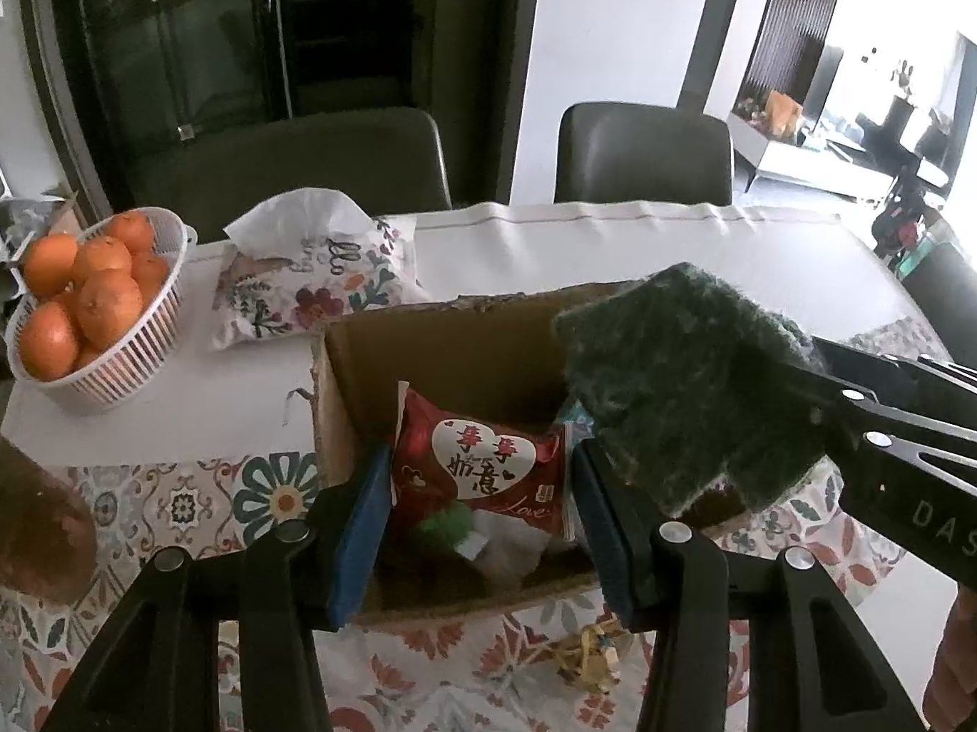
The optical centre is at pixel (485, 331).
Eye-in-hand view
With the camera at the origin and axes x forward, y left, z up, what are the coordinates of the floral tissue pouch in millimetres? [372, 123, 57]
If the camera's axes are x forward, y left, z up, what are the coordinates of the white heart relative to the camera, in millimetres? [109, -1, -32]
